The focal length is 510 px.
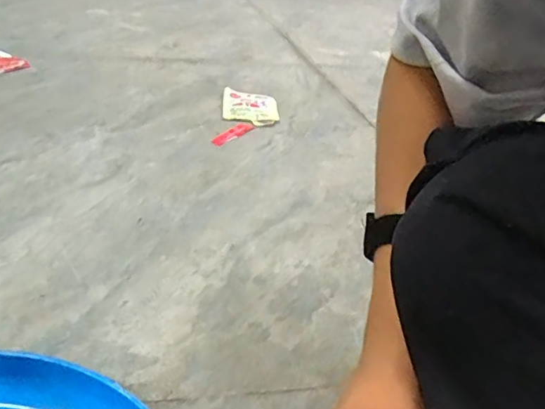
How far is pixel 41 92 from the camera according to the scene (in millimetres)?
775

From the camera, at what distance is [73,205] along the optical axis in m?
0.52

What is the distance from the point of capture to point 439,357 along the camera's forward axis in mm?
260

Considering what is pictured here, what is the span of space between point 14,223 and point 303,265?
287mm

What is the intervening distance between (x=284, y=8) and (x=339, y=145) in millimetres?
1014

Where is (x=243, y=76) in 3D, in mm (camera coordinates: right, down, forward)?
(-56, -246, 965)

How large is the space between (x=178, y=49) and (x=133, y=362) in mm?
828

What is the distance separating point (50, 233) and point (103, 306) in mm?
115

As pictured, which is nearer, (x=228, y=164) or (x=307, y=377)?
(x=307, y=377)

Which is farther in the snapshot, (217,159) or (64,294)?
(217,159)

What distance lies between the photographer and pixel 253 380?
0.37m

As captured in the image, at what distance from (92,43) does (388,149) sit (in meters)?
0.88

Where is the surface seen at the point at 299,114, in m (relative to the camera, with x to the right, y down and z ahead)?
(0.044, -0.146, 0.825)

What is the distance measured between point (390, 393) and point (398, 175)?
136 millimetres

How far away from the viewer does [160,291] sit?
434mm

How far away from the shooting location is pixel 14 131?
65.0 cm

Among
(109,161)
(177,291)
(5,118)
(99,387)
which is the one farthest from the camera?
(5,118)

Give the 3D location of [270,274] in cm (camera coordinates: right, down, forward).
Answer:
(-0.3, 6.4, 47.6)

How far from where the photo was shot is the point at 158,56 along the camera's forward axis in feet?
3.30

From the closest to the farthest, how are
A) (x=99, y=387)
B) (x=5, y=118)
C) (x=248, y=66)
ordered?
(x=99, y=387) < (x=5, y=118) < (x=248, y=66)

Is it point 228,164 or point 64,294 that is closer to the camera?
point 64,294

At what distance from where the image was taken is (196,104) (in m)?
0.81

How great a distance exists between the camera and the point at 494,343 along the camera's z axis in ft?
0.84
